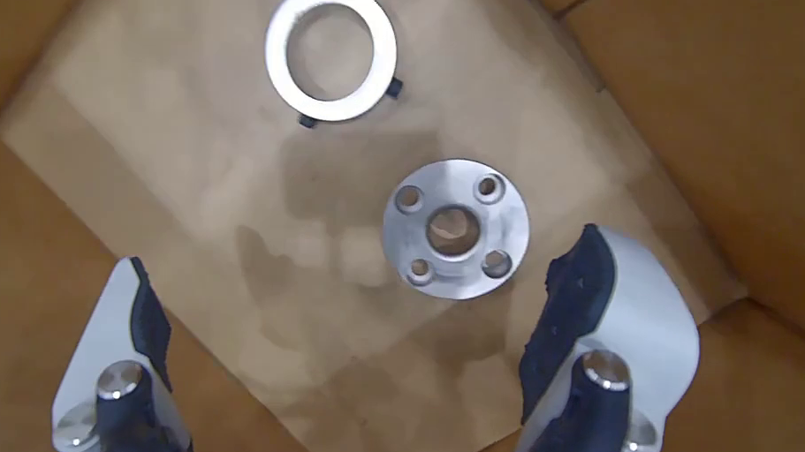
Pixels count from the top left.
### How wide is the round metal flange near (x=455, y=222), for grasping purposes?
5.6 cm.

